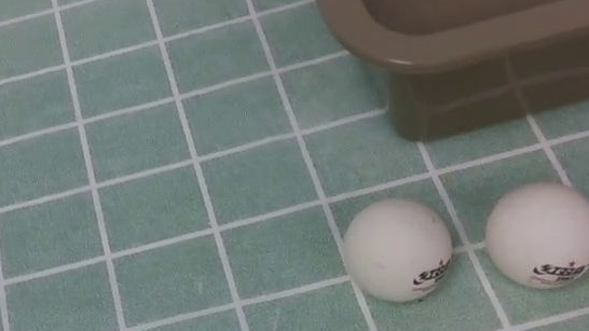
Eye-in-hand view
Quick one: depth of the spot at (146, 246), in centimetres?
It's roughly 41.3 centimetres from the lens.
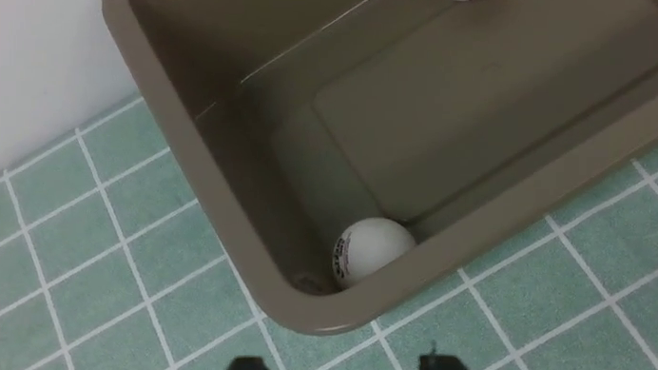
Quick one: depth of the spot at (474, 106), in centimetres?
It's roughly 44.1 centimetres from the lens.
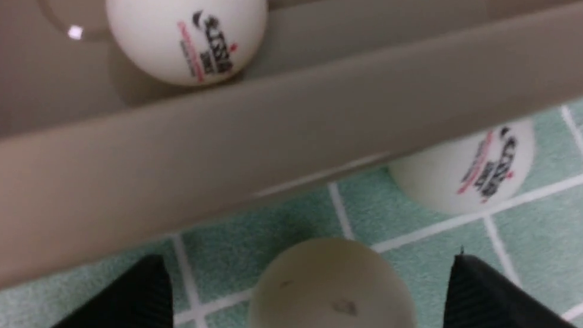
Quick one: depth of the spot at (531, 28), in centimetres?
It's roughly 7.9 centimetres from the lens.
